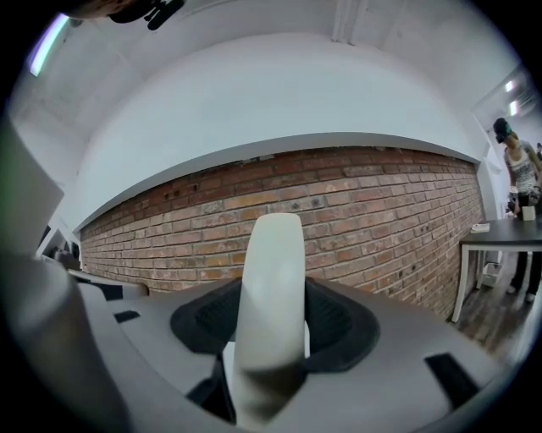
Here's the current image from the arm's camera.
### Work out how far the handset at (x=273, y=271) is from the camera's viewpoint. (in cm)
9.2

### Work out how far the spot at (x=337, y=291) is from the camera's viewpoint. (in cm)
6.5

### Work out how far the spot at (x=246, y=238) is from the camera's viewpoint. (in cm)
51.4

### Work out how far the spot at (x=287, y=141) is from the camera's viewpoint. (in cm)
43.4

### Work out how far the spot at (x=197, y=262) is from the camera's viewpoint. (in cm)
51.5

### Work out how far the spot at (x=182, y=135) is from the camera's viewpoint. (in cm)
43.7

